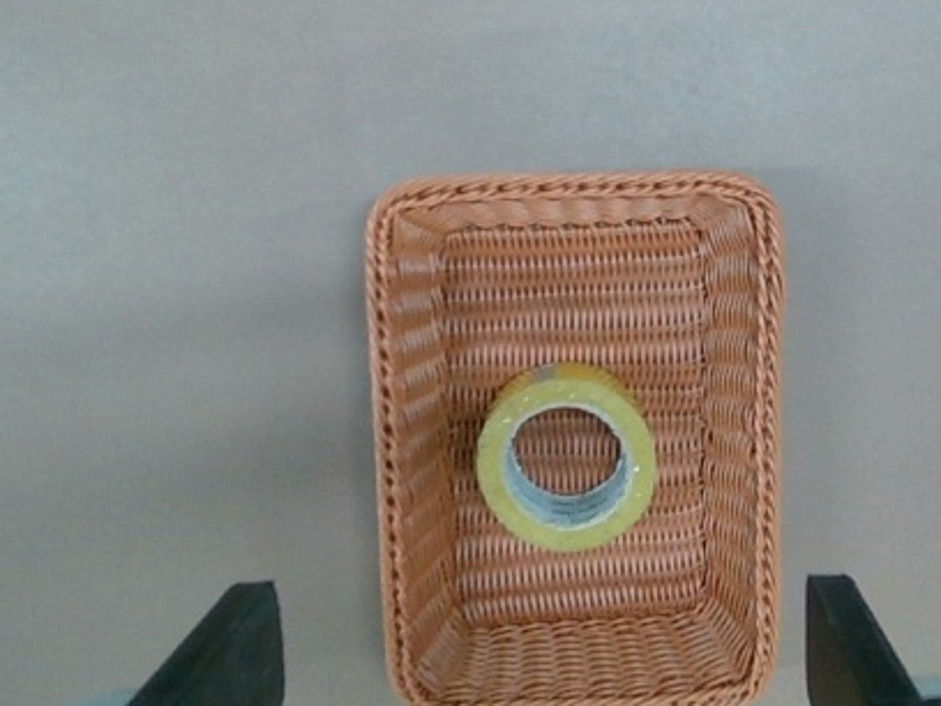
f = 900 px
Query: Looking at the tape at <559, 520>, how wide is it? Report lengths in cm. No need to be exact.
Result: Approximately 11cm.
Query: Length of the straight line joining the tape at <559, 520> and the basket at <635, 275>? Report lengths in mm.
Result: Approximately 162mm.
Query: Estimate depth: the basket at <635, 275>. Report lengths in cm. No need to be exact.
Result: Approximately 57cm.
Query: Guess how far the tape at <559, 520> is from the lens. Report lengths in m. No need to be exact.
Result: Approximately 0.56m.
